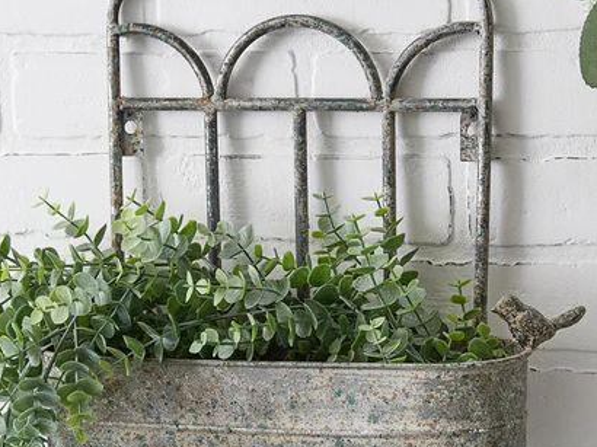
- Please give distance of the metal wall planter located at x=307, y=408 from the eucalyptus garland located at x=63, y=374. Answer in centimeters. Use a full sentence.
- The distance separating the metal wall planter located at x=307, y=408 and the eucalyptus garland located at x=63, y=374 is roughly 16.8 centimeters.
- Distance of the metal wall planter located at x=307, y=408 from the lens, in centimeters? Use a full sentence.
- The metal wall planter located at x=307, y=408 appears at a camera distance of 140.9 centimeters.
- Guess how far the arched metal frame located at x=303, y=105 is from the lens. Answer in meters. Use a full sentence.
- From the viewpoint of this photo, the arched metal frame located at x=303, y=105 is 1.499 meters away.
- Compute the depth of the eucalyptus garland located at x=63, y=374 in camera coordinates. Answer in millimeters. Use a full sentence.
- The camera sees the eucalyptus garland located at x=63, y=374 at a depth of 1393 millimeters.
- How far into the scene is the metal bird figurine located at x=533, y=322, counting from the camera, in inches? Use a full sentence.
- From where the picture was taken, the metal bird figurine located at x=533, y=322 is about 56.1 inches away.
